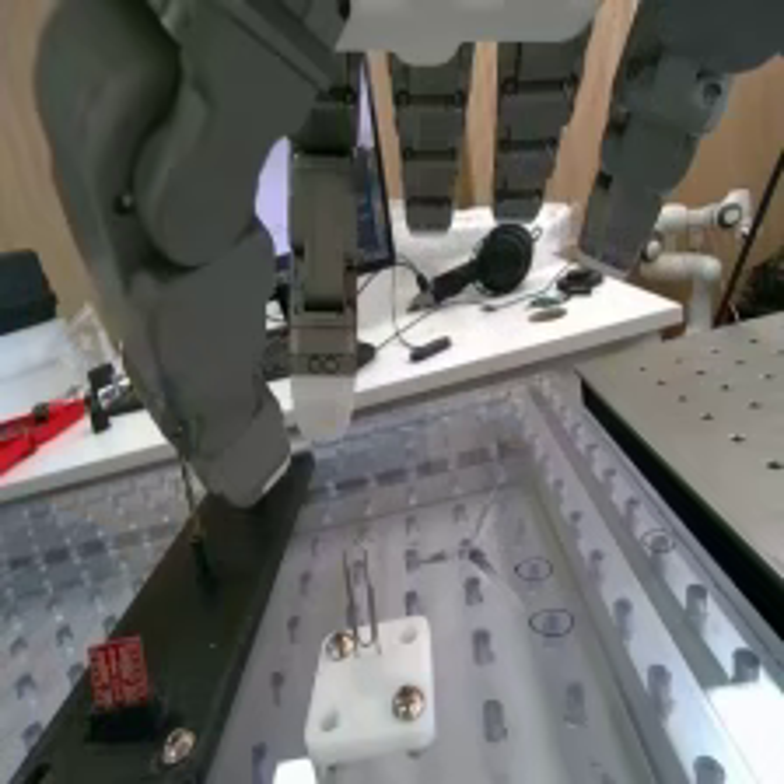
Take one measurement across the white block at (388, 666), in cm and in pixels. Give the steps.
Real size: about 3.9 cm
Edges: (320, 666), (432, 666)
Size in the image = 432 - 320 = 112 px
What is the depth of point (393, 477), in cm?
28.0
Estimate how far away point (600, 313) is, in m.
0.68
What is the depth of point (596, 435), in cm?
26.3
